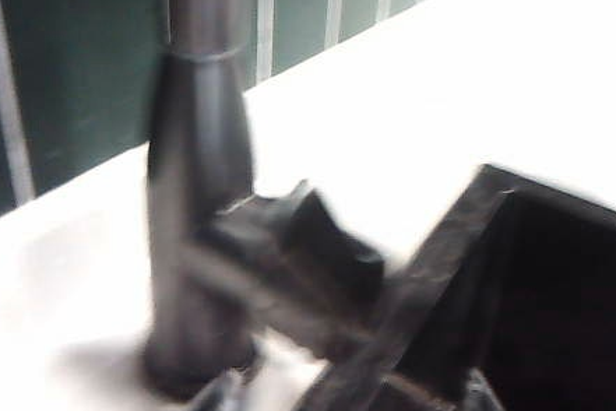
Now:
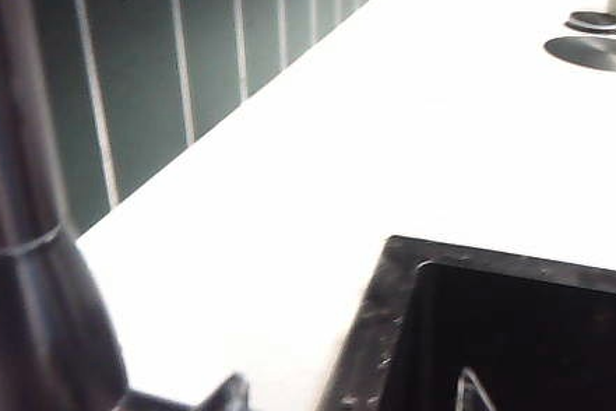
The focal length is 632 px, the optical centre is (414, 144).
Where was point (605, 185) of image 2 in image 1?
out of view
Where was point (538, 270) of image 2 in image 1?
[612, 222]
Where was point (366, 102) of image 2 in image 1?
[491, 50]
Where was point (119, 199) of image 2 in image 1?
[266, 76]
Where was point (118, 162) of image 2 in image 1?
[271, 46]
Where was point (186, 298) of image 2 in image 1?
[303, 173]
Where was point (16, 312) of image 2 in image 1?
[195, 104]
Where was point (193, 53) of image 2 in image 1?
out of view
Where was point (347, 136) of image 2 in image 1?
[466, 75]
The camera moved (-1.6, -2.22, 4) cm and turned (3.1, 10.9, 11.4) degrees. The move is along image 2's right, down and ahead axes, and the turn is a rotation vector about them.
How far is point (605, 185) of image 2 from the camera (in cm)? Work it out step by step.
In image 1: out of view, so can't triangulate
Depth by eye ≈ 50.4 cm
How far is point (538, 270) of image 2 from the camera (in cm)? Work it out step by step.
In image 1: (612, 222)
Lens distortion: small
Without the rotation = (612, 222) rotated by (-3.1, -10.9, -11.4) degrees = (502, 225)
Parallax in y = 225 - 270 = -45 px
Pixels from centre = 225 - 144 = 81 px
Depth = (focal length * move down - pixels from centre * move ahead) / parallax = (632 * (-2.22) - 81 * 4) / (-45) = (-1403.04 - 324) / (-45) = -1727.04 / (-45) = 38.4 cm
